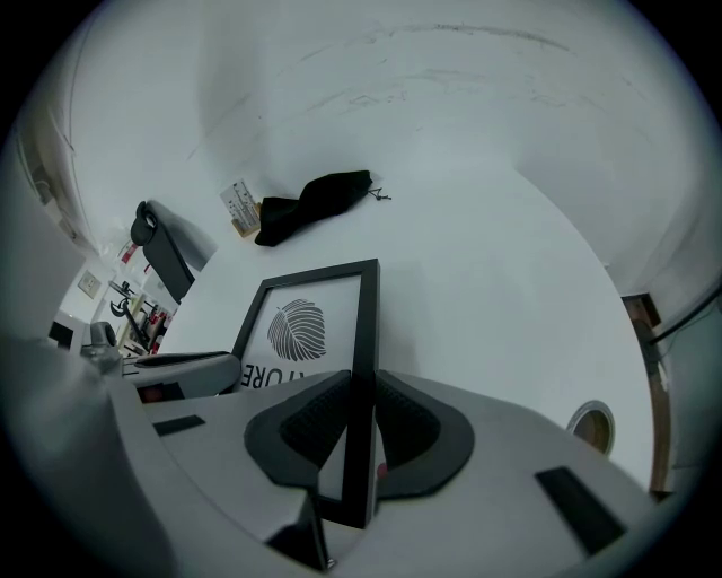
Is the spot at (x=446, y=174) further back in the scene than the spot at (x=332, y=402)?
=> Yep.
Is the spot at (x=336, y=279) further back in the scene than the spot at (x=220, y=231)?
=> Nope.
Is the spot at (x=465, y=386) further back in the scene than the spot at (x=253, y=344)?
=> Nope.
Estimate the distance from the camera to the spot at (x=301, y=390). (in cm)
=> 7.6
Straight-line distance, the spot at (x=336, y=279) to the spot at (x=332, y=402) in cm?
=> 9.8
